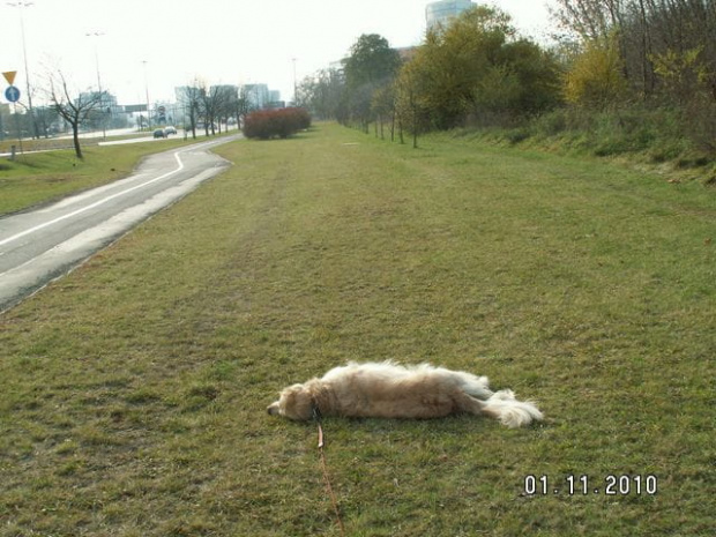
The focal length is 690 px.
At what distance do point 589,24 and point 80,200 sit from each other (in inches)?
935

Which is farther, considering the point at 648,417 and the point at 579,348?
the point at 579,348

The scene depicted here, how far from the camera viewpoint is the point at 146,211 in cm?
1689

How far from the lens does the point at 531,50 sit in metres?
41.1

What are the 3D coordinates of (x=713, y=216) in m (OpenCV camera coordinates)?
(5.71, -0.84, 11.02)

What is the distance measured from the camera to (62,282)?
942 cm

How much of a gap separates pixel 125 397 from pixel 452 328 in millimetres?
3006

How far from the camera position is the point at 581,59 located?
26875 millimetres

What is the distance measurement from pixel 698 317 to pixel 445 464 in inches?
138

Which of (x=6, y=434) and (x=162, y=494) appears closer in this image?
(x=162, y=494)

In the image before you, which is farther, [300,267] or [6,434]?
[300,267]

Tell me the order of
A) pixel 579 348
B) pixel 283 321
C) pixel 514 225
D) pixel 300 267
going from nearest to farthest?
pixel 579 348
pixel 283 321
pixel 300 267
pixel 514 225

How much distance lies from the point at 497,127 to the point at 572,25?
614cm

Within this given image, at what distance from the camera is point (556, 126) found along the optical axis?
25.7 m

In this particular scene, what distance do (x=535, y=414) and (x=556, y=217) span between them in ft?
26.6

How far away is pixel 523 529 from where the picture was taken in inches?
131

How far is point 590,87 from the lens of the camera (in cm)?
2606

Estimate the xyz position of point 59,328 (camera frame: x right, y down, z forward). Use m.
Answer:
(-3.11, 0.63, 7.14)

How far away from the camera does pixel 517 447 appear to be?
4102mm

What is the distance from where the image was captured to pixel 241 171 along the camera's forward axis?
27484 millimetres

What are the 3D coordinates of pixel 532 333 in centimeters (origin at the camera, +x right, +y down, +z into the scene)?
(159, 59, 621)

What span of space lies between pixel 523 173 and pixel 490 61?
26287mm

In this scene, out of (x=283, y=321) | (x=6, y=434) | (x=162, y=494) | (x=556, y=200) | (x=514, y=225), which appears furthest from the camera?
(x=556, y=200)
